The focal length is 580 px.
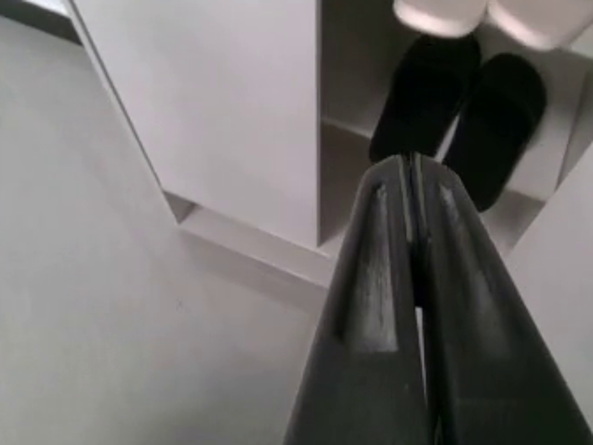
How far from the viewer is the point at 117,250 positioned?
40.70 inches

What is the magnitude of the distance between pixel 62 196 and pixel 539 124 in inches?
32.92

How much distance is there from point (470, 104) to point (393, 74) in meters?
0.115

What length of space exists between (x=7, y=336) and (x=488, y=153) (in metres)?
0.828

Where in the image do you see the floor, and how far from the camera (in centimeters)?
[2, 296], 103.5 centimeters

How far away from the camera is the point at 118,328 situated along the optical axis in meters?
0.989

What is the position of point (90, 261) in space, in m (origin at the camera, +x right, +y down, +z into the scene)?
(-0.347, 0.065, 1.030)

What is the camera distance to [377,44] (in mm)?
768

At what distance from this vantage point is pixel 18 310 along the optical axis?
3.360 feet

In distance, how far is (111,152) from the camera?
1.127 meters

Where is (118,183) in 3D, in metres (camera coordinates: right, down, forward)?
(-0.320, -0.072, 1.093)

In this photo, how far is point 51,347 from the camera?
99.8cm

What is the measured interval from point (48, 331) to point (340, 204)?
530mm

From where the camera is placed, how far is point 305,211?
0.827m

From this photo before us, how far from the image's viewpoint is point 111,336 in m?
0.988
